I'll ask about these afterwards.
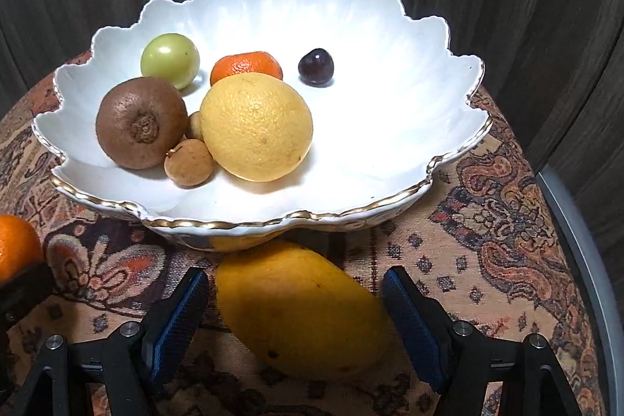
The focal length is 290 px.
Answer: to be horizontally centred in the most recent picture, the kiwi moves right.
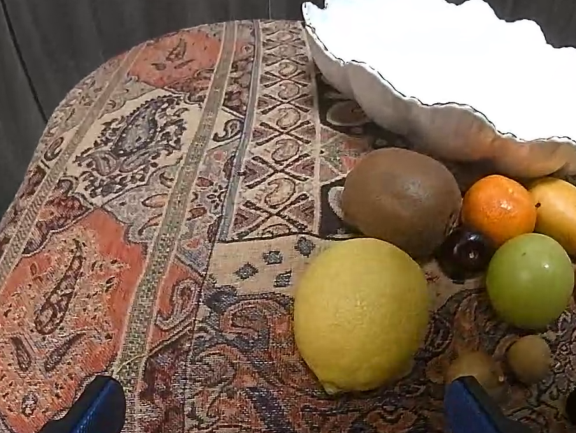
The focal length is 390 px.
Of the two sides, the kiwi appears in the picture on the right.
